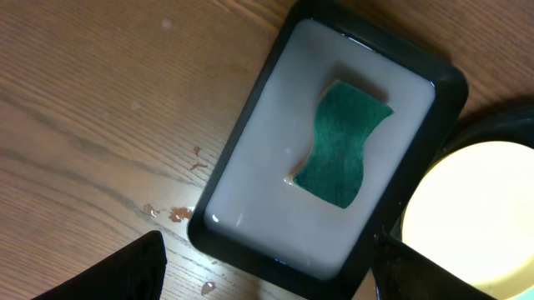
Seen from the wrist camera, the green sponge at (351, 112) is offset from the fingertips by 8.0 centimeters to the right.
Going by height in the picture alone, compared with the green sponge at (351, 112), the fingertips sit lower.
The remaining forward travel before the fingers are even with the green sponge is 18.2 centimeters.
